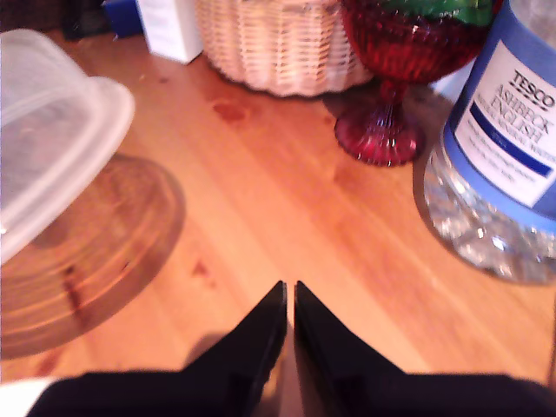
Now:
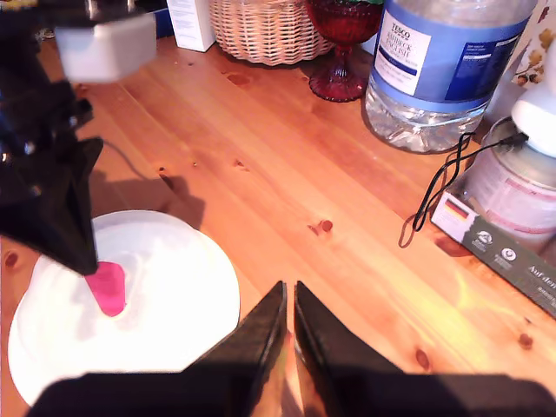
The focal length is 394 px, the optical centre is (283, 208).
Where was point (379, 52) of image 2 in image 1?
[469, 113]
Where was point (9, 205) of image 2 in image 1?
out of view
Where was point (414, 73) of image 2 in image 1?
[545, 173]
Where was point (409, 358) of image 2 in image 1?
out of view
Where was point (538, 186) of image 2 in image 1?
out of view
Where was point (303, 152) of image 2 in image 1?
[313, 258]
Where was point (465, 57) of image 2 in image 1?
out of view
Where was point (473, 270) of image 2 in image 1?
out of view
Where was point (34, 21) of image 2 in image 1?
moved
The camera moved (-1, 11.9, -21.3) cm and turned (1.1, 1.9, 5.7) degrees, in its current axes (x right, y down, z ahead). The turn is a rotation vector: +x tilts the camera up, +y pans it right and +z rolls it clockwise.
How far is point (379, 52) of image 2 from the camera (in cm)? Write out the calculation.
In image 1: (469, 113)
Lens distortion: small
With the camera's turn undone = (469, 113) rotated by (-1.1, -1.9, -5.7) degrees = (443, 105)
Parallax in x = 443 - 379 = 64 px
Pixels from centre = 443 - 283 = 160 px
Depth = (focal length × move right - pixels from centre × move ahead) / parallax = (394 × (-1) - 160 × (-21.3)) / 64 = (-394 - (-3408)) / 64 = 3014 / 64 = 47.1 cm
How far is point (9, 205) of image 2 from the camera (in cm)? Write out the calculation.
In image 1: out of view, so can't triangulate
Depth by eye ≈ 22.5 cm
